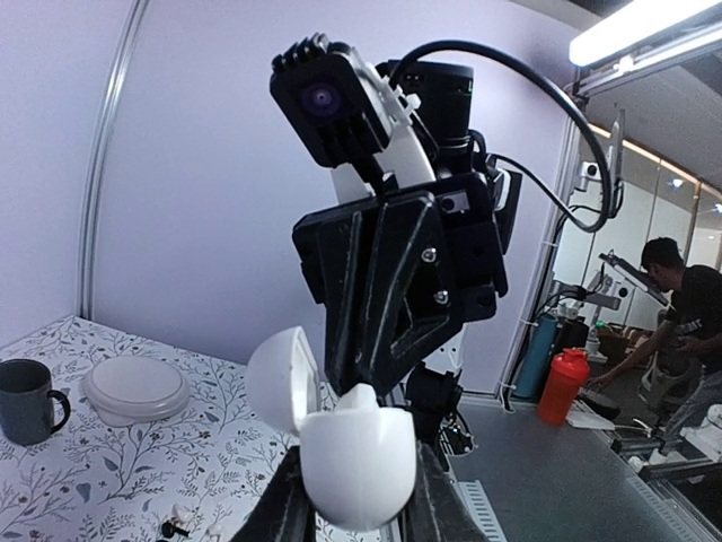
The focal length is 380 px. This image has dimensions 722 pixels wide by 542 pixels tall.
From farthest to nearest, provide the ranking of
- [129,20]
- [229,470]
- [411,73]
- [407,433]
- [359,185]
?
[129,20] > [229,470] > [411,73] > [359,185] > [407,433]

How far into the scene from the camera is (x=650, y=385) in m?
2.00

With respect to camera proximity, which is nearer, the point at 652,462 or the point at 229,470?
the point at 229,470

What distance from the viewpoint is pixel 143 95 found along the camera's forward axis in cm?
70.8

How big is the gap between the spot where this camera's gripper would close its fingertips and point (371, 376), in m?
0.03

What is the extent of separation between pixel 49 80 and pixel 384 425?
809 mm

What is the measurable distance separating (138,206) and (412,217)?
2.590 feet

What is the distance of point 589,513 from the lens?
0.44m

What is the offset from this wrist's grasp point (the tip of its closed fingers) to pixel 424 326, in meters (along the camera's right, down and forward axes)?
(0.029, -0.025, 0.071)

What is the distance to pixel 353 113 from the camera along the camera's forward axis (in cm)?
14.1

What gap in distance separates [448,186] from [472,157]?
94 millimetres

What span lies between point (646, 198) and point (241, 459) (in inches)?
184.06

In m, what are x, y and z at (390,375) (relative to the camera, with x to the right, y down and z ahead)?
(0.011, 0.037, 0.127)

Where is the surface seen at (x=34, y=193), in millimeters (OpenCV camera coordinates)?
(-617, -138, 546)

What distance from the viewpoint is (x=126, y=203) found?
2.453 ft

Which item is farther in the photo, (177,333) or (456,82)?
(177,333)

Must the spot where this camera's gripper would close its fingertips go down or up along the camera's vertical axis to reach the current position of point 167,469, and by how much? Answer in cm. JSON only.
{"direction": "down", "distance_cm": 21.0}

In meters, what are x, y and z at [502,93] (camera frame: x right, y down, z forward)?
(0.310, -0.369, 0.728)

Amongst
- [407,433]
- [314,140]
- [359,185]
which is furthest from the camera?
[359,185]

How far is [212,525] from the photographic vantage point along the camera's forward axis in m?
0.34

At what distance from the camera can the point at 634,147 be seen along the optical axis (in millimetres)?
3381

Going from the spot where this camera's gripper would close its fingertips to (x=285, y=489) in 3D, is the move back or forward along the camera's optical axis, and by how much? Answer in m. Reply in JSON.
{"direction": "back", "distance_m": 0.021}

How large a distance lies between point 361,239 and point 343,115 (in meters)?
0.05

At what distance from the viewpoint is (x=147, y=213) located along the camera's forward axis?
2.469ft

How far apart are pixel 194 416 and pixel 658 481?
2.860ft

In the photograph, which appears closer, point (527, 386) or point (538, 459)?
point (538, 459)

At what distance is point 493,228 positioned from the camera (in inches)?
6.81
